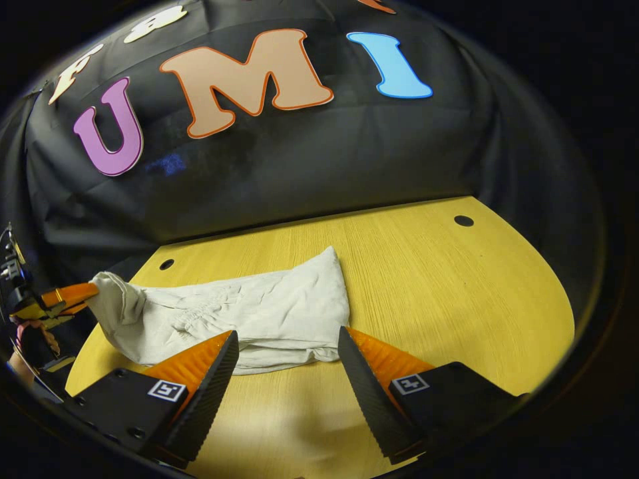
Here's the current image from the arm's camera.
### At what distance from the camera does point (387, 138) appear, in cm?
Approximately 45.9 centimetres.

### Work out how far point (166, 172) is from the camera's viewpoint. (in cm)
Depth: 42.9 centimetres.

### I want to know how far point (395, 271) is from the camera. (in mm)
It's about 385 millimetres away.

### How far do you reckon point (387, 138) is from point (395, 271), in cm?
approx 35.7 centimetres

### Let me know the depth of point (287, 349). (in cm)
About 25.6 centimetres from the camera.

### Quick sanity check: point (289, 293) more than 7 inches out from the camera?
yes

